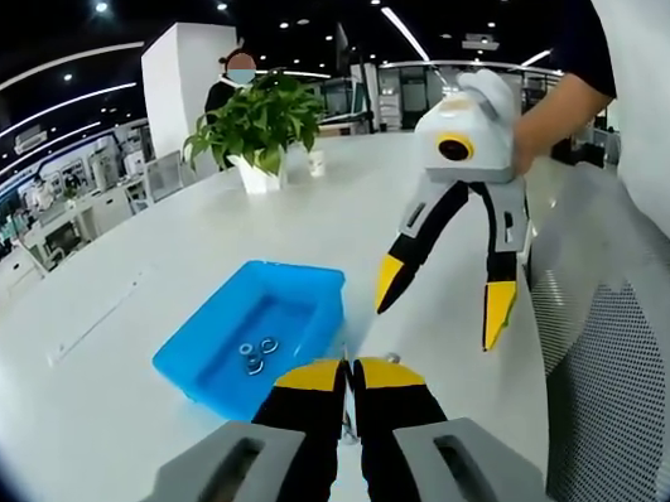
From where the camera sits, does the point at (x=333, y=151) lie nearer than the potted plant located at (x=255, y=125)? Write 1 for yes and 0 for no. 0
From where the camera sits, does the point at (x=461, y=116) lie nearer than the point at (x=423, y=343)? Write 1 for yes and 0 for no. 1
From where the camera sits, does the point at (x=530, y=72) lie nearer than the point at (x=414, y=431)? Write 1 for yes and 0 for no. 0
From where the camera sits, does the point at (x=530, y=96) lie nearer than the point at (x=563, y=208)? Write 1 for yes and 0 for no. 0
